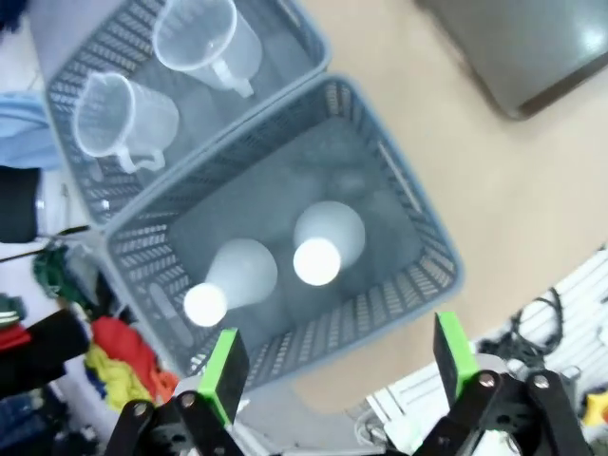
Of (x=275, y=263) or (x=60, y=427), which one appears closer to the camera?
(x=275, y=263)

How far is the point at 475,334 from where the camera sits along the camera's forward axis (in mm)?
412

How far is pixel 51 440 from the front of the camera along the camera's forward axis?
77.5cm

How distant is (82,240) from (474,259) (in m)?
1.628

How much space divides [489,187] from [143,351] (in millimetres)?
1422

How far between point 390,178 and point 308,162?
0.100 meters

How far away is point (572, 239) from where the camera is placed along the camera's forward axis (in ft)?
1.227

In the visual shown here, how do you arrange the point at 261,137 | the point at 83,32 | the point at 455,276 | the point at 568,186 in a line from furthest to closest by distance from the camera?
the point at 83,32
the point at 568,186
the point at 261,137
the point at 455,276

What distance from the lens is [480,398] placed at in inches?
3.20

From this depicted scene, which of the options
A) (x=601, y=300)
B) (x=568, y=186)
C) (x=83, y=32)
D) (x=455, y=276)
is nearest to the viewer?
(x=455, y=276)

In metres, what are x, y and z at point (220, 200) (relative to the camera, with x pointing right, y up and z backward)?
(-0.108, 0.042, -0.427)

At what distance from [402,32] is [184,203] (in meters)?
0.343

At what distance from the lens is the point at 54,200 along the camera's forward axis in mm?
1489

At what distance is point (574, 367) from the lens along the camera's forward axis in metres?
0.515

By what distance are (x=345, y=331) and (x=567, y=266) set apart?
33.0 centimetres

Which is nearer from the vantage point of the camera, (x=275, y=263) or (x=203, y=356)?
(x=203, y=356)

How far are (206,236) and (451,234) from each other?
0.311 m

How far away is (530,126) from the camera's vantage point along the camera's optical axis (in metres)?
0.364

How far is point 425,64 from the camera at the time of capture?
37.5 centimetres

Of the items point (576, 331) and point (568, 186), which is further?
point (576, 331)

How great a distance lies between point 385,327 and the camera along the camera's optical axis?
0.973 ft

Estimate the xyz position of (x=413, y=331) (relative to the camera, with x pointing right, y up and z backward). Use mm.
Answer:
(140, -127, -424)

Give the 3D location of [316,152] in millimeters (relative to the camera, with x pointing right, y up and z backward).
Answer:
(12, 97, -403)
